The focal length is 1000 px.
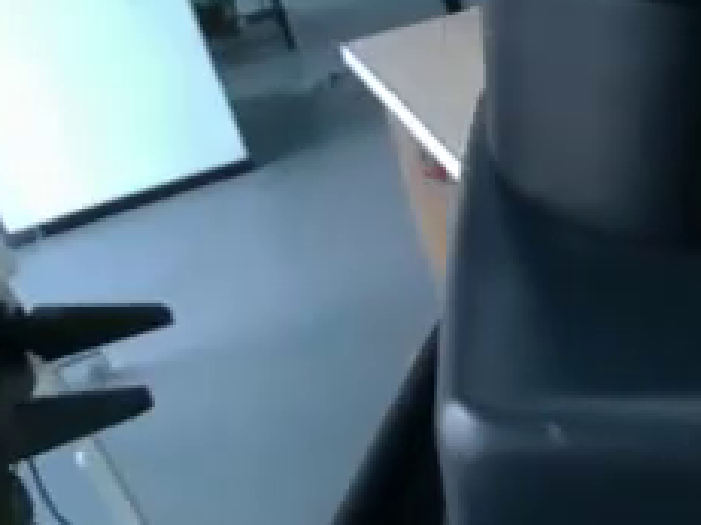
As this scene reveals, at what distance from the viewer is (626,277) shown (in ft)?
0.200

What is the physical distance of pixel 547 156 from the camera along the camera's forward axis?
65mm

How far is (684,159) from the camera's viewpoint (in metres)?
0.059

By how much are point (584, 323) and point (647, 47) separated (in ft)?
0.054

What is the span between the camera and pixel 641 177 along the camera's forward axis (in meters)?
0.061

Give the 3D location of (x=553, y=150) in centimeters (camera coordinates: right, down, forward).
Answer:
(1.3, -0.7, 6.5)

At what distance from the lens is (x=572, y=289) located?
0.199ft

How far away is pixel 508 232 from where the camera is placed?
66 mm

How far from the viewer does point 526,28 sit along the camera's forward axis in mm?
63

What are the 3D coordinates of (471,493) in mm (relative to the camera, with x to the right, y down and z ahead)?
(7, 13, 57)

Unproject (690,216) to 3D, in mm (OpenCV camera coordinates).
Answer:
(21, -3, 61)

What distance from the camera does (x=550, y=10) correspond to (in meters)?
0.060

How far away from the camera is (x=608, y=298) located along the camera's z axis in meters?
0.060
